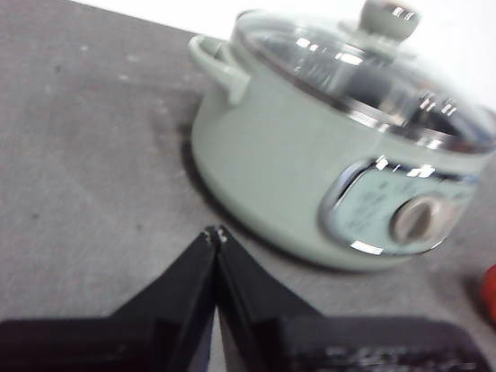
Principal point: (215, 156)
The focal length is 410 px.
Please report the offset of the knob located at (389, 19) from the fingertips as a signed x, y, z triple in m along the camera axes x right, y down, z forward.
0.137, -0.135, 0.190
